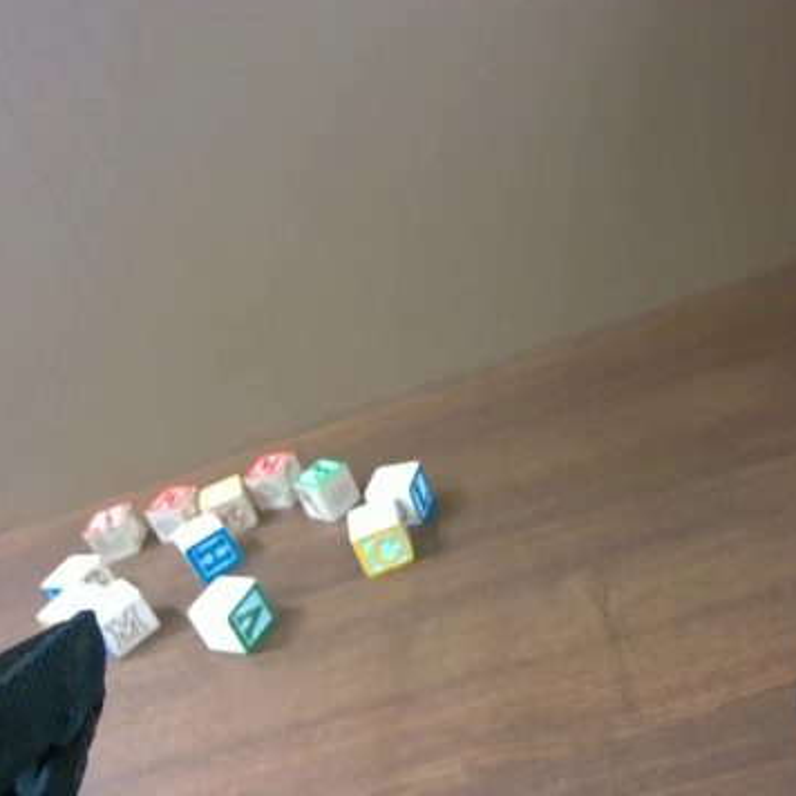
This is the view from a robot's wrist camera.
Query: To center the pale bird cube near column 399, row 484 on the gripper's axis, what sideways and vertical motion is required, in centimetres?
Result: You'd move 3.6cm left and 17.0cm down.
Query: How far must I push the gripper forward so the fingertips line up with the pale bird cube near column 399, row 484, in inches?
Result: Approx. 12.5in.
